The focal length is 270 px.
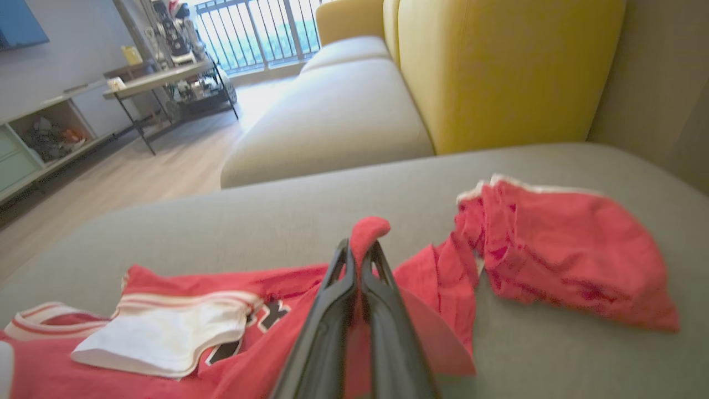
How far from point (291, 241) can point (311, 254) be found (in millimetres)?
41

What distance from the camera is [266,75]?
3.59 m

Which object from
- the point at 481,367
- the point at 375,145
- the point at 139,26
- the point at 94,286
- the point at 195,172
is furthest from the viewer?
the point at 139,26

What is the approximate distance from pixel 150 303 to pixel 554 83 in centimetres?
70.9

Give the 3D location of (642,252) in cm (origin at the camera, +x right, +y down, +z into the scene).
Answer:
(24.2, 2.6, 22.1)

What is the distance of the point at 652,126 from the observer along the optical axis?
0.43m

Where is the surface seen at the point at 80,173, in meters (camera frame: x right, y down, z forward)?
(-2.068, -0.362, 1.977)

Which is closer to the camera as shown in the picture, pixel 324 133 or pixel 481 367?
pixel 481 367

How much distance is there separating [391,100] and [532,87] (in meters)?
0.43

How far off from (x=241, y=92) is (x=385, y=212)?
352.6 centimetres

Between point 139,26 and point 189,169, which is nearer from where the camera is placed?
point 189,169

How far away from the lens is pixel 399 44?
1304 millimetres

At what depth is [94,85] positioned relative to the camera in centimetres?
208.3

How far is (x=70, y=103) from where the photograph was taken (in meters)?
1.90

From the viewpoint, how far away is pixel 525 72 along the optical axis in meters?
0.49

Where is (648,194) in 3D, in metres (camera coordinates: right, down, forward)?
(0.372, -0.034, 0.331)

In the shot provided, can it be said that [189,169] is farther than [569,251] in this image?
Yes

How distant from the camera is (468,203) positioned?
1.016ft

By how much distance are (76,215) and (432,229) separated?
1.99 m

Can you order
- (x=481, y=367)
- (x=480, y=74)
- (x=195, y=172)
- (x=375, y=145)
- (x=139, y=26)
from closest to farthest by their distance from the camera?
(x=481, y=367) → (x=480, y=74) → (x=375, y=145) → (x=195, y=172) → (x=139, y=26)

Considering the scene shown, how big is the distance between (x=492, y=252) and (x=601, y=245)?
10.4 centimetres

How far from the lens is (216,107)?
2.67m

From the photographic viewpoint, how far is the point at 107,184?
5.585 feet
